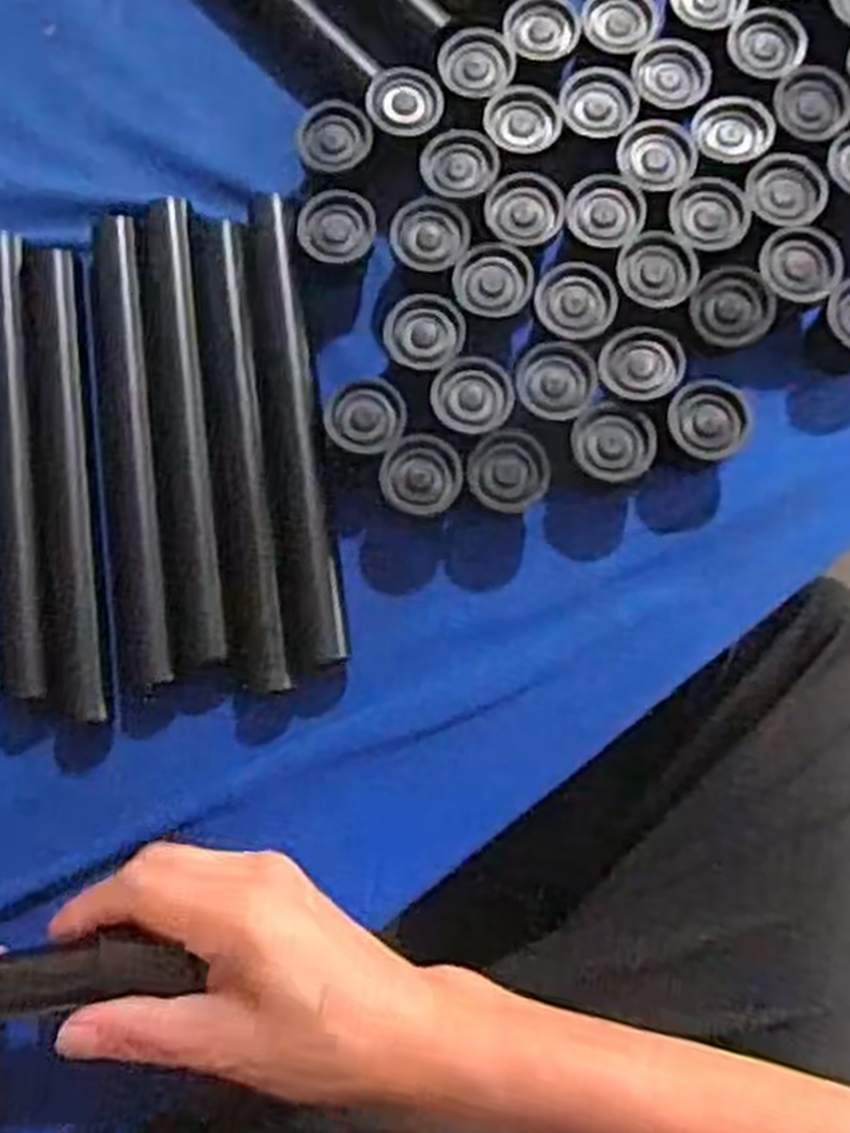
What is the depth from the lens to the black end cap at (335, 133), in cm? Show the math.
Edges: (297, 137), (374, 137)
Actual span parallel to the image plane ≈ 3.7 cm
Apparent span = 374 - 297 = 77 px
Focal length ≈ 1020 px
Distance from the camera = focal length × actual span / apparent span = 1020 × 3.7 / 77 = 49.0 cm
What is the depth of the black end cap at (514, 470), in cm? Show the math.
Edges: (465, 470), (552, 470)
Actual span parallel to the image plane ≈ 3.9 cm
Apparent span = 552 - 465 = 87 px
Distance from the camera = focal length × actual span / apparent span = 1020 × 3.9 / 87 = 45.7 cm
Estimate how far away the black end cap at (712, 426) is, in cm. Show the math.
Edges: (665, 420), (750, 420)
Actual span parallel to the image plane ≈ 3.8 cm
Apparent span = 750 - 665 = 85 px
Distance from the camera = focal length × actual span / apparent span = 1020 × 3.8 / 85 = 45.6 cm
